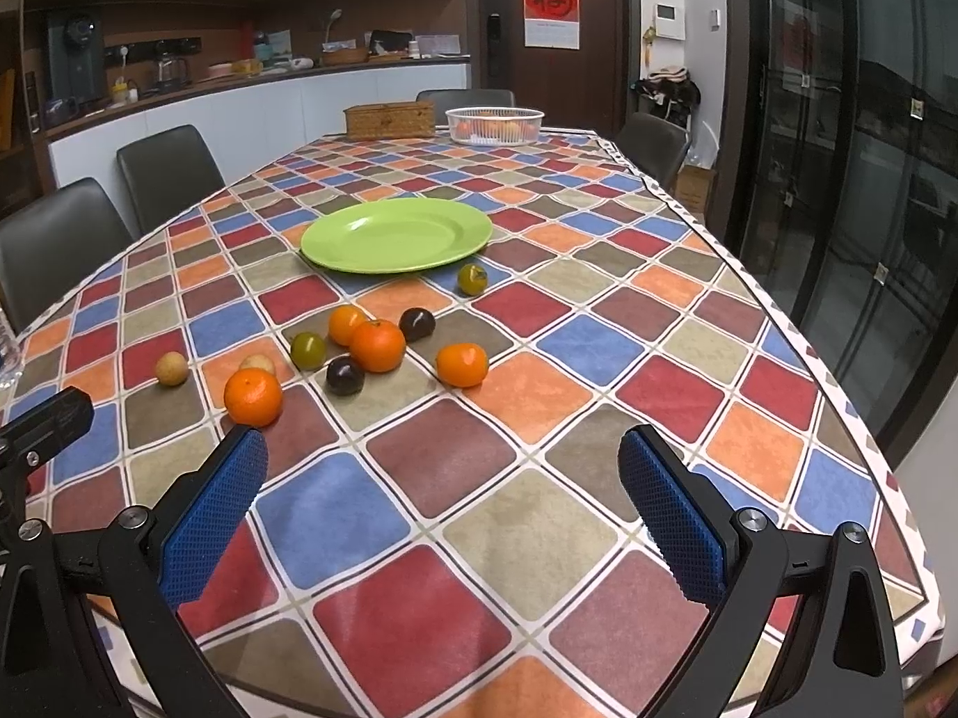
How wide is the large orange mandarin at pixel [376, 348], so I know how far to open the claw, in centimeters? A rough figure will do. Digits only. Answer: 4
The wicker box at pixel [385, 120] — depth, in centimeters? A rough figure will do. Digits only. Answer: 112
Report the point-to-point distance between the white basket at pixel [481, 126] and the green plate at pixel [408, 232]. Use centimeters. A rough figure will do. Digits only. Answer: 58
